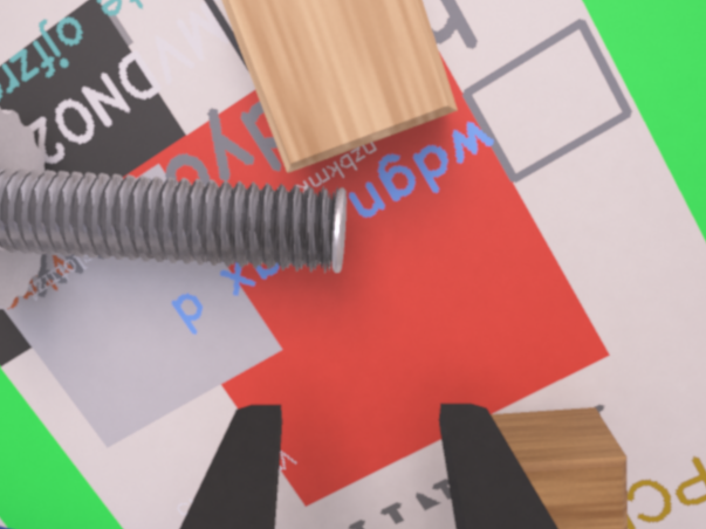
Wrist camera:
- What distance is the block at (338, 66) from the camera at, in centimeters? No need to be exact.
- 11 cm
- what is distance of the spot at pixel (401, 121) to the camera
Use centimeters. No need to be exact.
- 11 cm
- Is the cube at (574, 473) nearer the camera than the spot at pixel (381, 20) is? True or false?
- false
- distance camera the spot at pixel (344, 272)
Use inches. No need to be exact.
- 6 in
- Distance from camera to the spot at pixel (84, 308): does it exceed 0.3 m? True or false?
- false
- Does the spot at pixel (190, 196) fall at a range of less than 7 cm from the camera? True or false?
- false
